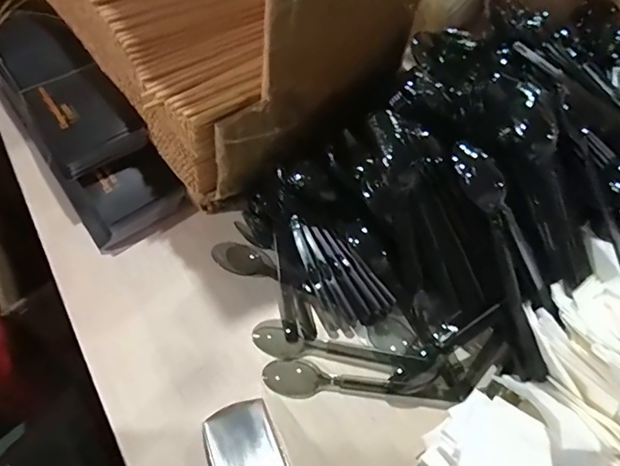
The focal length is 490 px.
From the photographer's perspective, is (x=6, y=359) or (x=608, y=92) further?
(x=6, y=359)

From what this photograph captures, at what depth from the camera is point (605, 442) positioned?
13.28 inches

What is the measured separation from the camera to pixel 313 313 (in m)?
0.450

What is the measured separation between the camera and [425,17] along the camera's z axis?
24.47 inches

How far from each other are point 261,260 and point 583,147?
30.0 cm

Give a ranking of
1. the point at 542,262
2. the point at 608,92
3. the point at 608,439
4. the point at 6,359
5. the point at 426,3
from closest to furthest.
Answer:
the point at 608,439 → the point at 542,262 → the point at 608,92 → the point at 426,3 → the point at 6,359

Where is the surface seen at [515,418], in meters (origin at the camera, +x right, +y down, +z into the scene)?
(0.153, 0.138, 0.361)

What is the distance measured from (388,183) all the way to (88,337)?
0.303 m

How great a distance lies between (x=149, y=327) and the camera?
0.449 meters

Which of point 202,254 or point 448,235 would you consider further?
point 202,254

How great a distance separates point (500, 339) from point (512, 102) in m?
0.204

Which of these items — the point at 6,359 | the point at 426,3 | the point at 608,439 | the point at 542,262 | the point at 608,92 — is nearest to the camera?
the point at 608,439

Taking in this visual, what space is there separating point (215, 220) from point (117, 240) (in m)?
0.096

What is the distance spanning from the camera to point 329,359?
17.12 inches

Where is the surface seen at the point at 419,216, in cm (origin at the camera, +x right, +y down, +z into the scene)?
(9.4, -1.4, 41.9)

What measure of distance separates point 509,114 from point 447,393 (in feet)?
0.798

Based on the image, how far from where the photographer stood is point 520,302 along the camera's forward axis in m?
0.414

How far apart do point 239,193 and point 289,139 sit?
78 millimetres

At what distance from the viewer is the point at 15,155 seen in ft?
1.696

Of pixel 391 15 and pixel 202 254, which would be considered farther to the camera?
pixel 202 254

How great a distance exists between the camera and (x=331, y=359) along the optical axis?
1.426ft

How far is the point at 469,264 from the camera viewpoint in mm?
415

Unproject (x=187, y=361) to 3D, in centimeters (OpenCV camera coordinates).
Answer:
(-10.8, 11.4, 43.2)
